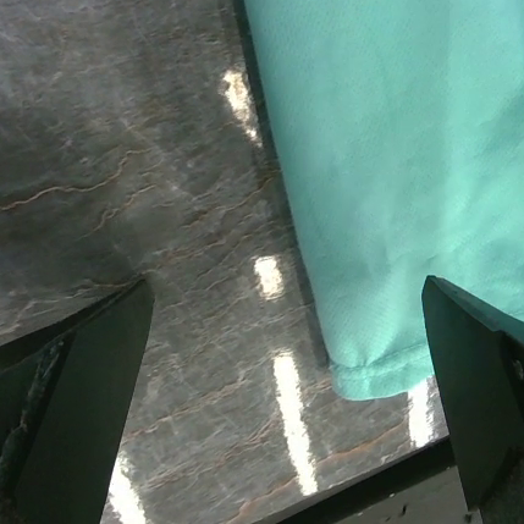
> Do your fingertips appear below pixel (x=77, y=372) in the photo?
no
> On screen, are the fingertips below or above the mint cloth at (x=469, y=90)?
below
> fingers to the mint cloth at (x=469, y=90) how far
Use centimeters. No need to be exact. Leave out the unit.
9
